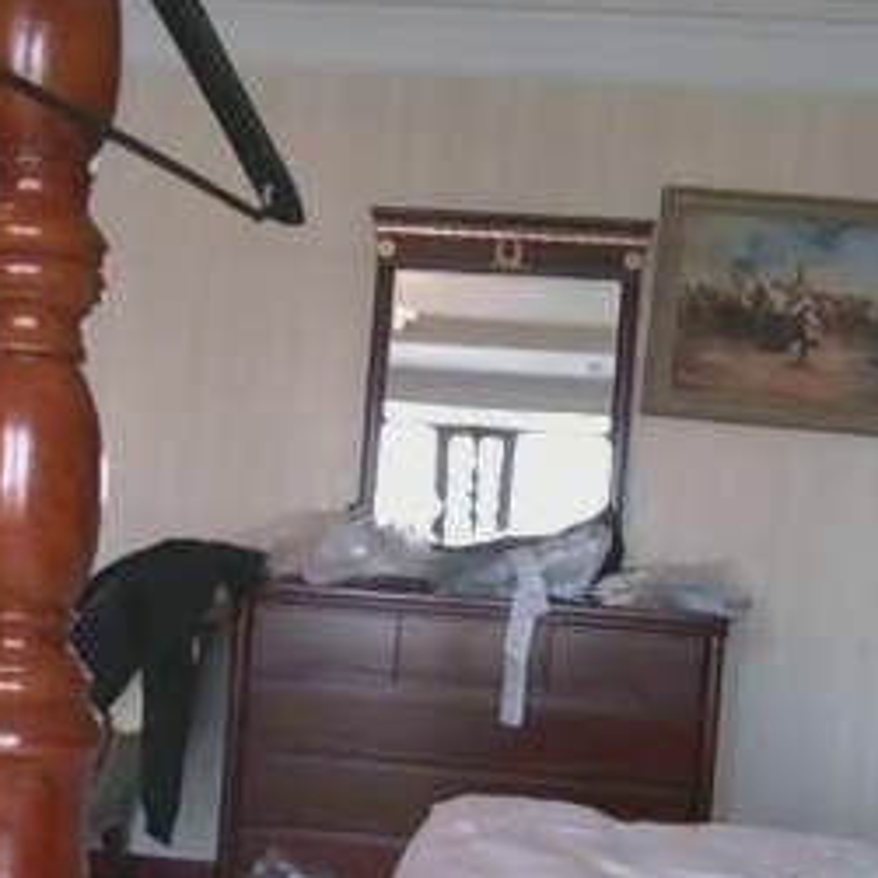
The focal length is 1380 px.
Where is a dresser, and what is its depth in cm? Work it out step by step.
Pixel: (365, 694)
Endpoints: (229, 746), (711, 780)
Span in the image = √((711 - 229)² + (780 - 746)²) = 483 px
Actual span ≈ 114.7 cm
Distance = focal length × actual span / span in the image = 1380 × 114.7 / 483 = 327.7 cm
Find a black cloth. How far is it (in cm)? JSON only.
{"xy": [148, 606], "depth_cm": 302.1}
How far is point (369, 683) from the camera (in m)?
3.304
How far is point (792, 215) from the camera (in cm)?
365.2
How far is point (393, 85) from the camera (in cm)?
377.2
